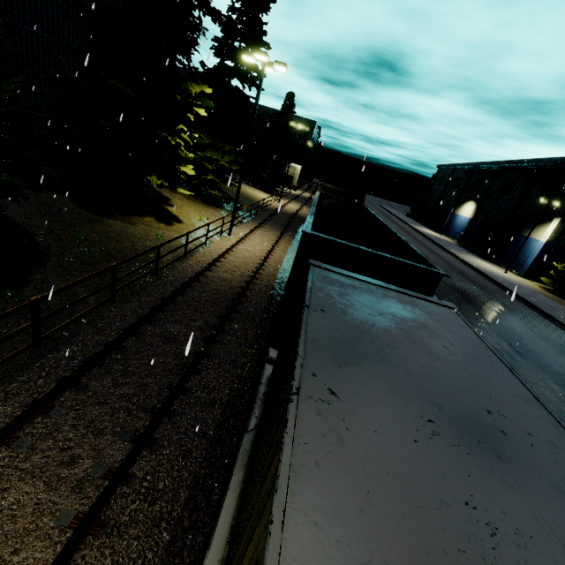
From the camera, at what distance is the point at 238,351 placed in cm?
861

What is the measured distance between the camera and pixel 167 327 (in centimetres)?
865

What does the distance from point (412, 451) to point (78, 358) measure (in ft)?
24.8

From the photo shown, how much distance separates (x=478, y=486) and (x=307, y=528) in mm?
1134

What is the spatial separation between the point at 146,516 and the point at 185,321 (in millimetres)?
5388

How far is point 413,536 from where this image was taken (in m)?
1.33

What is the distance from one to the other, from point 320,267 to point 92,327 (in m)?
6.96

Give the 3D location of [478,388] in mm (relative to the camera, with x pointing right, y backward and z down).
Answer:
(1813, -2619, 986)

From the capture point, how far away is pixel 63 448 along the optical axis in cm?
494

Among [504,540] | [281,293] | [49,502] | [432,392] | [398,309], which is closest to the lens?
[504,540]

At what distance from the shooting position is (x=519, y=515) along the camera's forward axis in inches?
61.9

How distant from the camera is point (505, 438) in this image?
2.11m

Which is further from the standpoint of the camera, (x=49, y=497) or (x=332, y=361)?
(x=49, y=497)

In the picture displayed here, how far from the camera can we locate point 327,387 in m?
2.08

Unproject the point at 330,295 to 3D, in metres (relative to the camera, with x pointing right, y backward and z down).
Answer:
(0.63, -3.67, 0.17)

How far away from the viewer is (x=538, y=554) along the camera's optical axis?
55.3 inches

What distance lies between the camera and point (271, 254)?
1755cm

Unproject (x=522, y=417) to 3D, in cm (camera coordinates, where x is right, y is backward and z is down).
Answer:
(204, -241, 115)

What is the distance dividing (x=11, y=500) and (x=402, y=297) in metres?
6.53

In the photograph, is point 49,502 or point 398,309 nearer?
point 398,309

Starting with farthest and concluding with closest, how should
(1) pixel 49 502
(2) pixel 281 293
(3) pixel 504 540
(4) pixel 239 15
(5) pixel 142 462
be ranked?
(4) pixel 239 15
(2) pixel 281 293
(5) pixel 142 462
(1) pixel 49 502
(3) pixel 504 540

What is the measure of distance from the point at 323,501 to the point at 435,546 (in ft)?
1.78
